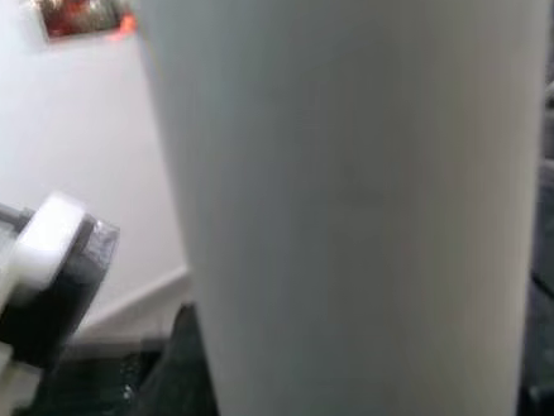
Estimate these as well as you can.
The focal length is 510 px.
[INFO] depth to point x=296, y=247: 2.2 inches.
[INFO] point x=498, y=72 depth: 2.0 inches.
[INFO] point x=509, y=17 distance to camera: 2.0 inches.
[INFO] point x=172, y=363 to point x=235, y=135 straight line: 1.3 inches.
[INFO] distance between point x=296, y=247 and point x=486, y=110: 1.0 inches.
